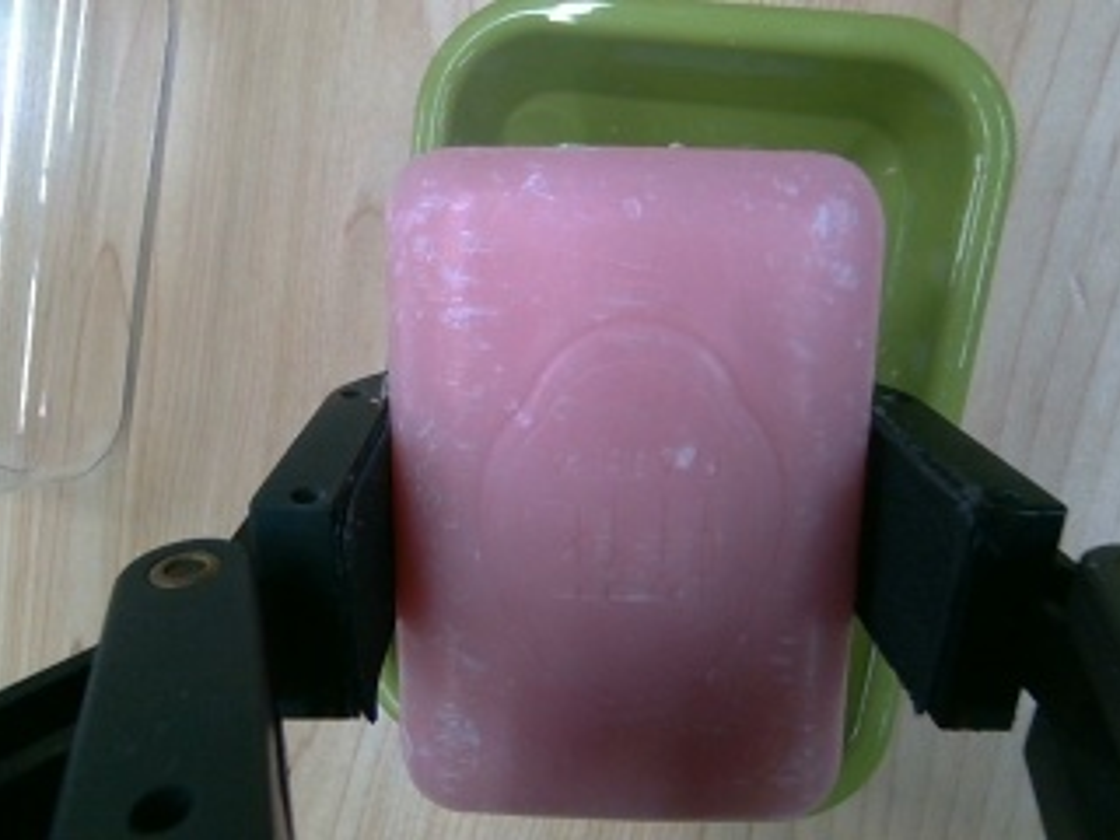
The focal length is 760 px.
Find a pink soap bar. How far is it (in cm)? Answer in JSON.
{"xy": [635, 288], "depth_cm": 7.4}
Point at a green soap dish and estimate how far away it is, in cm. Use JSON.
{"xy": [866, 89], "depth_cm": 11.7}
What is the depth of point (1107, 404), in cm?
14.1
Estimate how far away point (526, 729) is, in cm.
8.3
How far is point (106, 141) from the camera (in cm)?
17.0
